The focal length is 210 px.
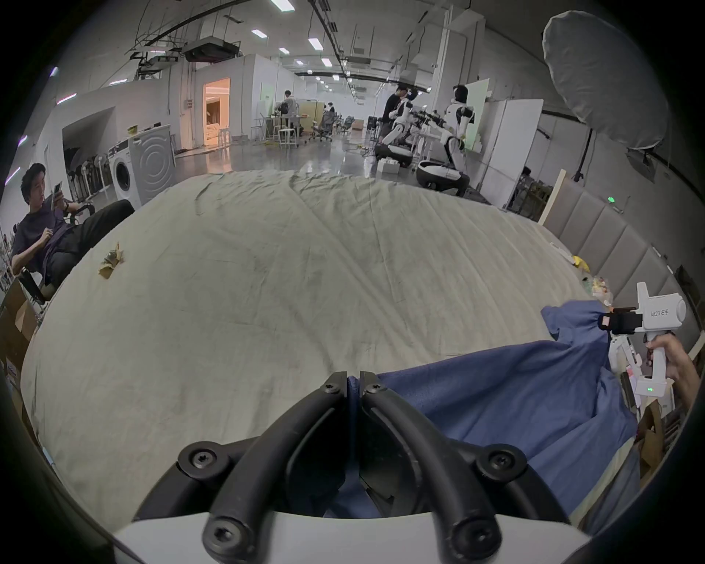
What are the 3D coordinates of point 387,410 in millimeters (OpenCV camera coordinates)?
(14, 49, 71)

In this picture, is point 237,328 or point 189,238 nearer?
point 237,328

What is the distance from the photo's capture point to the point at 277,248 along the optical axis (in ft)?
1.21

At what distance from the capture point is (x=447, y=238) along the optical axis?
0.49 metres

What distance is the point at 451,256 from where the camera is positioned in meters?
0.43

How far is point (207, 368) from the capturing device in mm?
191

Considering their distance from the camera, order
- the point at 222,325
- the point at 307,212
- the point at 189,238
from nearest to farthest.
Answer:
the point at 222,325, the point at 189,238, the point at 307,212

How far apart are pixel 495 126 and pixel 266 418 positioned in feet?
13.56

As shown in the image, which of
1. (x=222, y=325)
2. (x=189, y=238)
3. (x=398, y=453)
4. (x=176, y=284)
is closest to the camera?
(x=398, y=453)

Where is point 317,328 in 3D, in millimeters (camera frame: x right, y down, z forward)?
(-45, 57, 259)

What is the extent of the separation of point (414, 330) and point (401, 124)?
3.94 metres

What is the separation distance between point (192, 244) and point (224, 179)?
50.9cm

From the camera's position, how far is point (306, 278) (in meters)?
0.32

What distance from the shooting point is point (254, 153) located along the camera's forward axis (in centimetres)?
359.5

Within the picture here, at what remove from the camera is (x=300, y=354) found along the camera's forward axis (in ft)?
0.75

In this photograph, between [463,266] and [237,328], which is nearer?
[237,328]

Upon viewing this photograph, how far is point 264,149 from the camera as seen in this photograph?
3.94m

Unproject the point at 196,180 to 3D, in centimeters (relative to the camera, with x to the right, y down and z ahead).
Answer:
(-68.8, -45.0, 68.0)

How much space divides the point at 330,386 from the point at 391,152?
393.7 centimetres

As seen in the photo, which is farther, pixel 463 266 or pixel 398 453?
pixel 463 266

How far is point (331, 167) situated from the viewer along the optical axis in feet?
9.66

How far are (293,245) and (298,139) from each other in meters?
5.71

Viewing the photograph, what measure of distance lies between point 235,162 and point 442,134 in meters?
3.51
